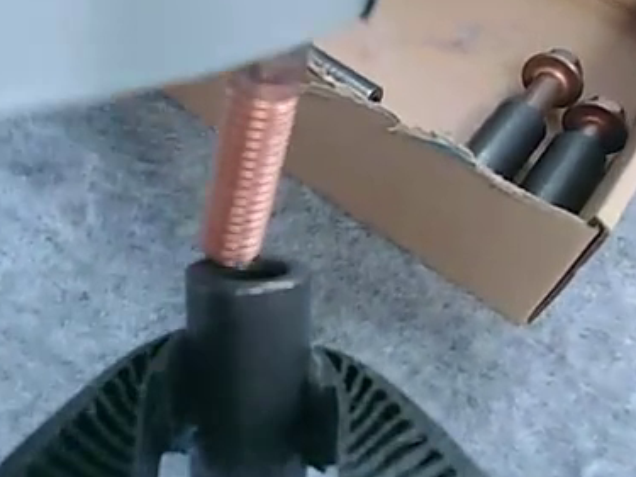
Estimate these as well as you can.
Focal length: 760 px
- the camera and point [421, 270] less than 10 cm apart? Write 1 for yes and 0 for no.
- 0
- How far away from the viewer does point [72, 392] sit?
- 19.0 cm
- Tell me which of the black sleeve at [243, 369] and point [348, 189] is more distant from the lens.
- Point [348, 189]
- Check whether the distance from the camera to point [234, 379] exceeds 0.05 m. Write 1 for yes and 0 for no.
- 1
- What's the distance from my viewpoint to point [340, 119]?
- 20.0 cm
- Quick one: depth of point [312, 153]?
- 21.9 cm
